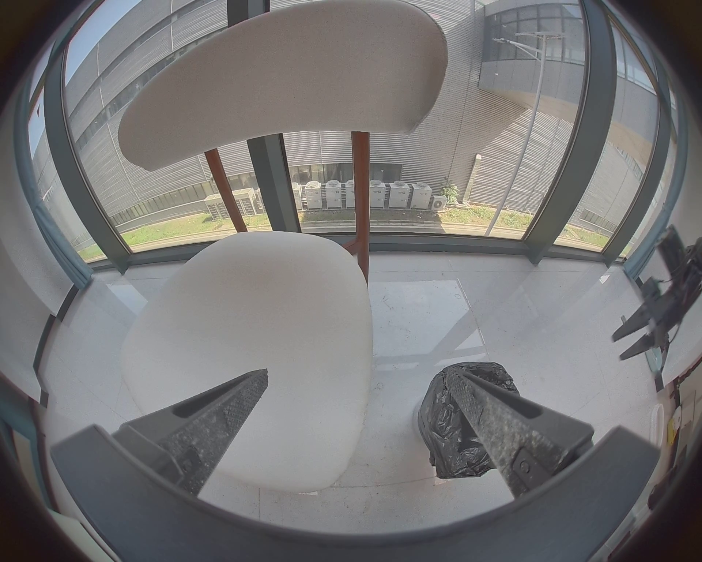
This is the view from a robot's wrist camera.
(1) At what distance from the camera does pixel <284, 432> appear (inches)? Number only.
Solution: 5.9
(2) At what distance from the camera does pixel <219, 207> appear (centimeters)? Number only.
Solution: 78.8
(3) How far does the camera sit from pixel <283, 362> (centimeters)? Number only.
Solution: 19.6
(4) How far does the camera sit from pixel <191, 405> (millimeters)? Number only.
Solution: 49
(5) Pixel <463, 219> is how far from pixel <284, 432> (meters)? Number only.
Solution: 1.100
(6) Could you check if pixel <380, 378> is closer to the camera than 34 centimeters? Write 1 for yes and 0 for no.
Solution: 0
